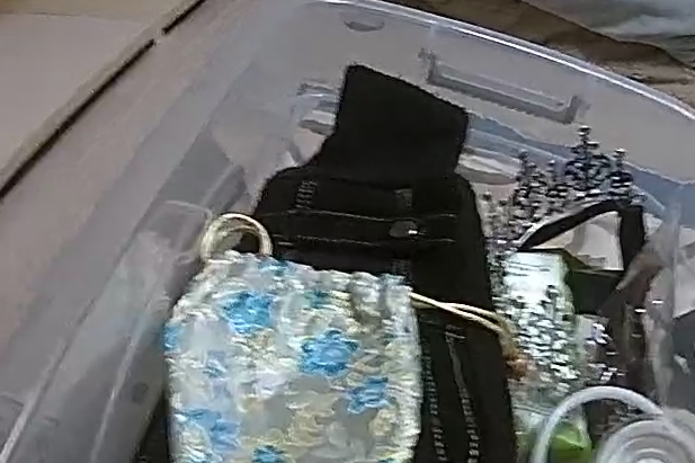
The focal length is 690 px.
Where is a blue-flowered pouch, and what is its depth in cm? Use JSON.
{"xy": [291, 363], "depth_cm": 23.4}
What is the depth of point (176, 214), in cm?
23.1
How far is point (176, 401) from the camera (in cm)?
21.3
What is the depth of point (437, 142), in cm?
36.1
